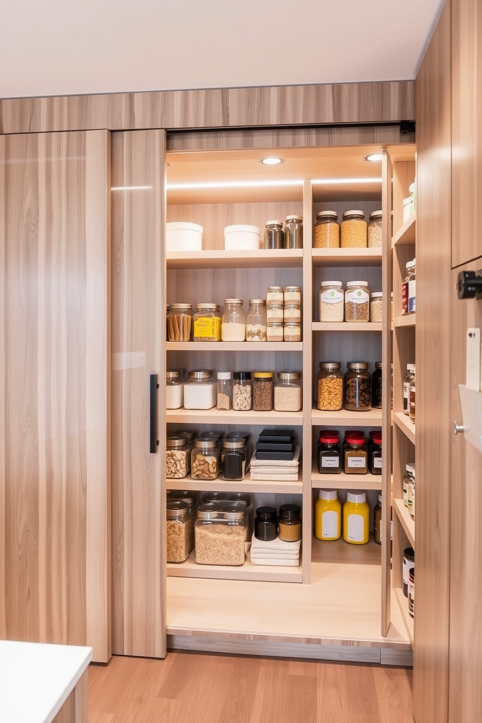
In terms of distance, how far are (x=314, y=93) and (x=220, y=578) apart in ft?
6.99

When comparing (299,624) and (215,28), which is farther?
(299,624)

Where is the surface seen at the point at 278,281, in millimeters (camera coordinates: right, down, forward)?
(202, -430, 2834)

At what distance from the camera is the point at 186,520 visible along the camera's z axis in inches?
102

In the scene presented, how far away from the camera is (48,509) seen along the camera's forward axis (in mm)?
2115

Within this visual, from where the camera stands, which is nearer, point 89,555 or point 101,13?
point 101,13

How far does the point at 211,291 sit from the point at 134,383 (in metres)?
0.95

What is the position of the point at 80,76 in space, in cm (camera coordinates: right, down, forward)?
(-57, -102, 189)

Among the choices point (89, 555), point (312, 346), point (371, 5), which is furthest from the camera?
point (312, 346)

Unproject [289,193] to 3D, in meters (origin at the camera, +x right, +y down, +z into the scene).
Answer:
(0.24, -0.84, 2.63)

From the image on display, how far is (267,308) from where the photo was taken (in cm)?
255

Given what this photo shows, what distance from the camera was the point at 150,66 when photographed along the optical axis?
1.81 m

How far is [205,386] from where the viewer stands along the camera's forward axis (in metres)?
2.60

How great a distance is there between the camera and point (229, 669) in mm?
2051

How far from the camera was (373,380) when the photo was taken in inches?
107

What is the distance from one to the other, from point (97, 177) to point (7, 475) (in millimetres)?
1247

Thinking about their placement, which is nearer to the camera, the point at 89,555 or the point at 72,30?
the point at 72,30

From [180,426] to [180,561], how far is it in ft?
2.38

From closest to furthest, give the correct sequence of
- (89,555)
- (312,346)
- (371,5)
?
1. (371,5)
2. (89,555)
3. (312,346)

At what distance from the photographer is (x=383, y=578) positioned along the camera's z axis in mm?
2014

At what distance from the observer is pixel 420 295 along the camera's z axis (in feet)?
5.60

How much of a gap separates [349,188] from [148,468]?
1.59 metres

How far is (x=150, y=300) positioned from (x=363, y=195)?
4.15 ft
